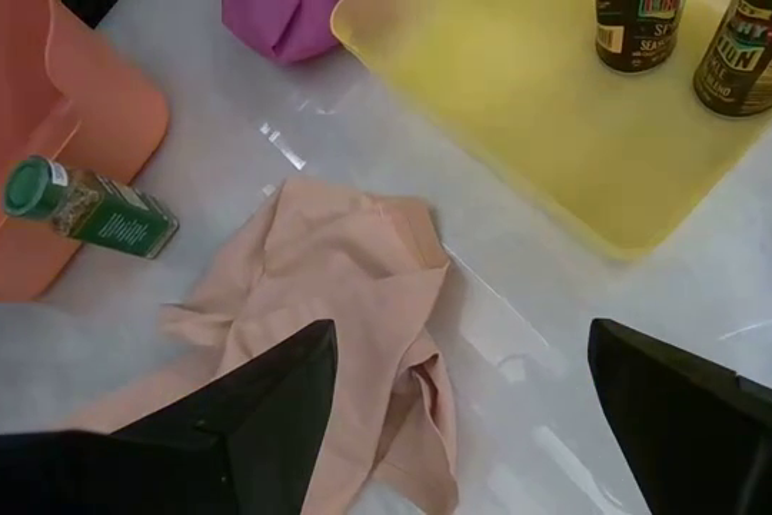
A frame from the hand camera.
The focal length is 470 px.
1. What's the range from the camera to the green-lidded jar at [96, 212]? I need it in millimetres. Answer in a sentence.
Relative to the camera, the green-lidded jar at [96, 212] sits at a depth of 335 millimetres.
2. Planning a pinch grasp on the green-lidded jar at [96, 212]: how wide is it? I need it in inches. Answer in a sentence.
The width across the green-lidded jar at [96, 212] works out to 2.0 inches.
